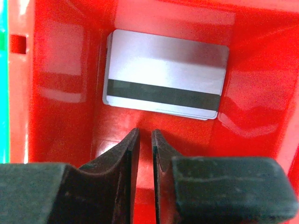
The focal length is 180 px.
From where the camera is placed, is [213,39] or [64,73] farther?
[213,39]

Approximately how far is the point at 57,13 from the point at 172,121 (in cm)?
10.4

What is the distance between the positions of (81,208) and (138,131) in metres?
0.101

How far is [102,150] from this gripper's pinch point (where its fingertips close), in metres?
0.043

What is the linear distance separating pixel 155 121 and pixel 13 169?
0.391ft

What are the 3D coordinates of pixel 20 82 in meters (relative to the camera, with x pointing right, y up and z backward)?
(-0.050, 0.011, -0.069)

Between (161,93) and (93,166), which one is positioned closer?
(93,166)

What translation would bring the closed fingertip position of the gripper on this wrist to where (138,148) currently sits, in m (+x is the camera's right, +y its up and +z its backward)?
(-0.008, -0.013, 0.008)

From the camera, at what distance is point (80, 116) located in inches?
4.73

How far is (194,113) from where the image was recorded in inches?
5.68

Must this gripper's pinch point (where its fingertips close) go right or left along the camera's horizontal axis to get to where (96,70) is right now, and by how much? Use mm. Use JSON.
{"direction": "left", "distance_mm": 38}

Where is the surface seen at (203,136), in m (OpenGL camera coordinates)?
(0.041, -0.021, -0.148)

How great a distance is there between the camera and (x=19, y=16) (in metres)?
0.064

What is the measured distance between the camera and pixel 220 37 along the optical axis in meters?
0.112

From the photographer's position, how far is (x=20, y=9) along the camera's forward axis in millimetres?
64

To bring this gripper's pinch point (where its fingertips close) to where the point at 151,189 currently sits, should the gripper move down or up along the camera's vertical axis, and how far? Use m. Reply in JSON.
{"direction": "down", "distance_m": 0.053}

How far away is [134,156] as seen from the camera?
0.112 m

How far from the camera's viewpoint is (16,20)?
64 millimetres

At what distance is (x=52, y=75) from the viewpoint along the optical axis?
8.2 centimetres

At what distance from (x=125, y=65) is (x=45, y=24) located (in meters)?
0.070

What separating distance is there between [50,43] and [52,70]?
0.038 feet

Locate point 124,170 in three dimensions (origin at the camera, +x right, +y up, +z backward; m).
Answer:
(-0.012, -0.025, -0.078)

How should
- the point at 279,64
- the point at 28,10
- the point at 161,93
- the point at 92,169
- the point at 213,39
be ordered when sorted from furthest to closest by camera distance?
the point at 161,93 > the point at 213,39 > the point at 279,64 > the point at 28,10 > the point at 92,169

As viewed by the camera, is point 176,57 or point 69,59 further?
point 176,57

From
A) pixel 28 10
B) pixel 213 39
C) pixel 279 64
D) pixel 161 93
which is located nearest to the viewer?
pixel 28 10

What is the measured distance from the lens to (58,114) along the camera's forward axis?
9.4 centimetres

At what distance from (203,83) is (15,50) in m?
0.115
